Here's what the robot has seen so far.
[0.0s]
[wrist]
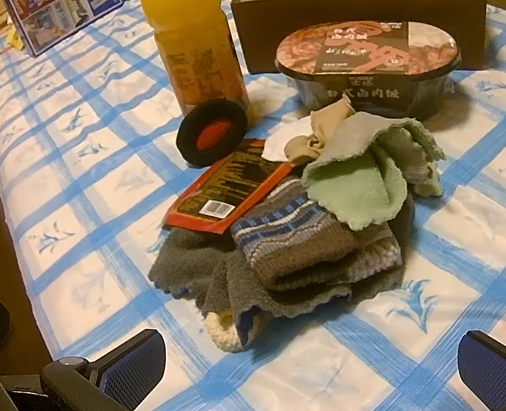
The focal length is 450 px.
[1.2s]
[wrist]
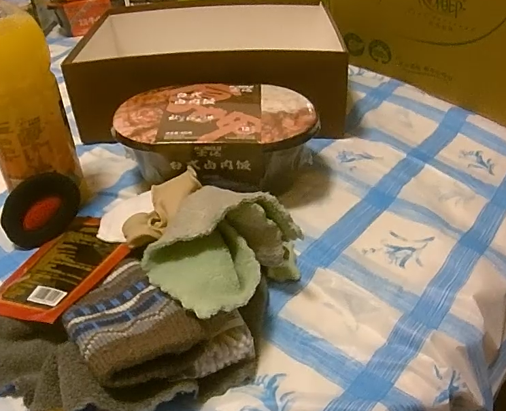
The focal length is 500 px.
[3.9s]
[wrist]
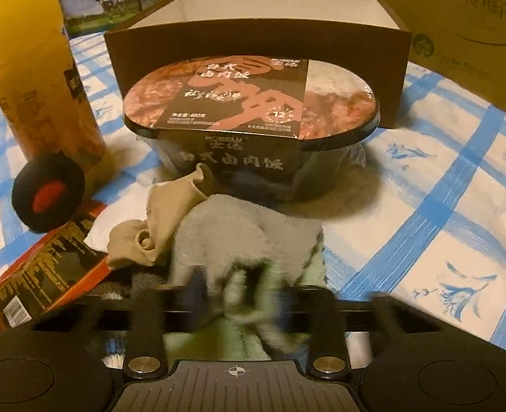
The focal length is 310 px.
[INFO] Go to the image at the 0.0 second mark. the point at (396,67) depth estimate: 17 inches.
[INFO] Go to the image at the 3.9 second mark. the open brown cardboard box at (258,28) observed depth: 11 inches.
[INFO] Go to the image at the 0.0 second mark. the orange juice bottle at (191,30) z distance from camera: 18 inches.
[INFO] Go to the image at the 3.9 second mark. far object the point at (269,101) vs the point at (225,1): The point at (225,1).
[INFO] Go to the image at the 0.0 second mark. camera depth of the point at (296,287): 13 inches.
